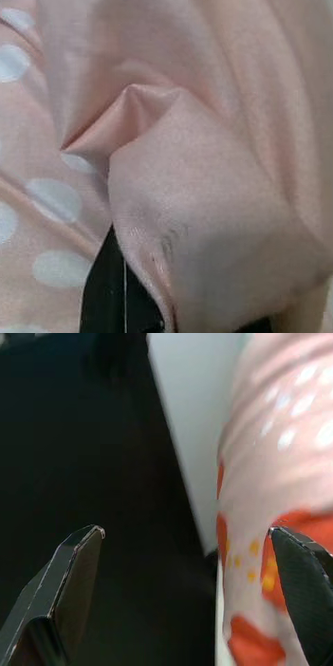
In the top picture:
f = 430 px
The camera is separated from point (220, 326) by 0.07 meters.
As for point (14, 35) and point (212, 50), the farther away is point (14, 35).
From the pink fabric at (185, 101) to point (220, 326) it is 0.04 meters.
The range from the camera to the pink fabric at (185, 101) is 0.08 meters.
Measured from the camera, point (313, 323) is 0.08 meters away.
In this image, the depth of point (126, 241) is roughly 0.07 meters.
